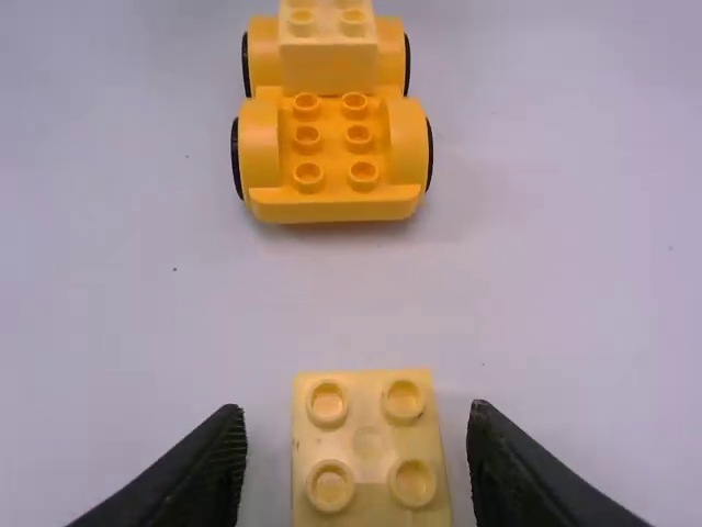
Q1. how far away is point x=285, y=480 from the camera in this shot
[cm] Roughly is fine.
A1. 10 cm

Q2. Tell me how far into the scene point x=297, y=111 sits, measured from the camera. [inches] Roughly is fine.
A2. 5 in

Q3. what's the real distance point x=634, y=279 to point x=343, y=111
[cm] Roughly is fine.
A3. 11 cm

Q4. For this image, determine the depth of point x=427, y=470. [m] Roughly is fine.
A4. 0.09 m

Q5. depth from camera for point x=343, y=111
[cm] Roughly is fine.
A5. 14 cm

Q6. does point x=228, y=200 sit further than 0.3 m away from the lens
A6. Nope

